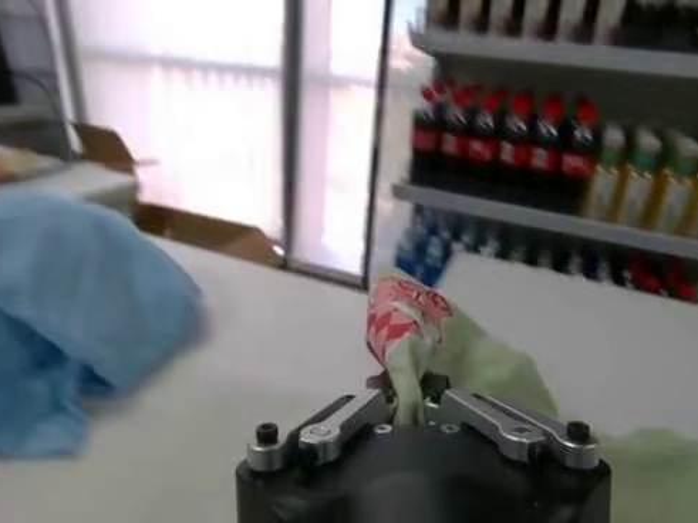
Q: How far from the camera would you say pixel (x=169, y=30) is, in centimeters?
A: 208.4 centimeters
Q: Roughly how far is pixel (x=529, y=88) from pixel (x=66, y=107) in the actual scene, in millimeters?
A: 2270 millimeters
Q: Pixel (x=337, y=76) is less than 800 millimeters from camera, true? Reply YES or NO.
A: NO
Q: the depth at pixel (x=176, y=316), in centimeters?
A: 42.5 centimeters
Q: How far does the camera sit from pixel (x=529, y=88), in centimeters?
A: 126.0 centimeters
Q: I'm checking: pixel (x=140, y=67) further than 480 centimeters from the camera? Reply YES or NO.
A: NO
